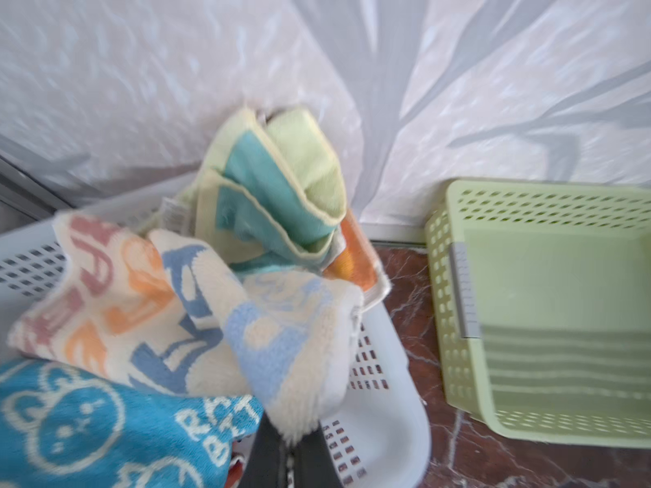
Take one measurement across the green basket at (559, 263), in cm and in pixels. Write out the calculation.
Physical size ~ 22.8 cm
Edges: (555, 184), (555, 442)
Apparent size = 442 - 184 = 258 px
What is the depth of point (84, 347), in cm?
17.7
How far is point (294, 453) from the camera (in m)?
0.069
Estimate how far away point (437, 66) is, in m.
0.182
